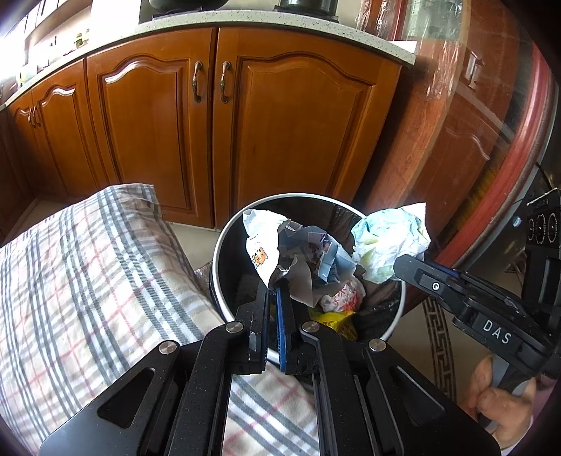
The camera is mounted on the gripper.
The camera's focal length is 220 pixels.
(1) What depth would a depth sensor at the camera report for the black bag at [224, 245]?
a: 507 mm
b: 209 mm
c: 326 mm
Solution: b: 209 mm
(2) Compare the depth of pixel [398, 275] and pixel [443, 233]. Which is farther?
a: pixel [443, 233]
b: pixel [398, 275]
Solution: a: pixel [443, 233]
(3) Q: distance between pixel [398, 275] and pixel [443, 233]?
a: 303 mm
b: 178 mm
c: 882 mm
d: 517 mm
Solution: a: 303 mm
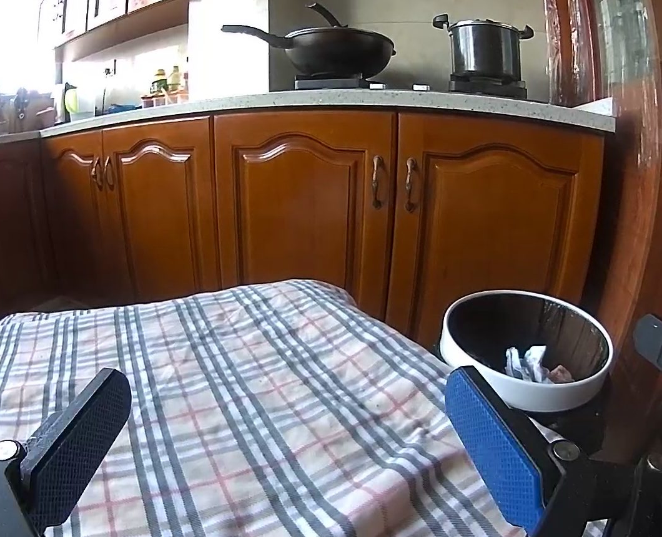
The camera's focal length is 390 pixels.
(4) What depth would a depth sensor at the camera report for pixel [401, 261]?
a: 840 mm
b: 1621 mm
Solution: a: 840 mm
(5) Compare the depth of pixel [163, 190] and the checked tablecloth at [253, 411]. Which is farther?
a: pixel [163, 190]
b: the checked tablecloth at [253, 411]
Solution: a: pixel [163, 190]
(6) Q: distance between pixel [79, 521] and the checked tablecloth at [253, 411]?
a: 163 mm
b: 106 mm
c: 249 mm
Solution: a: 163 mm
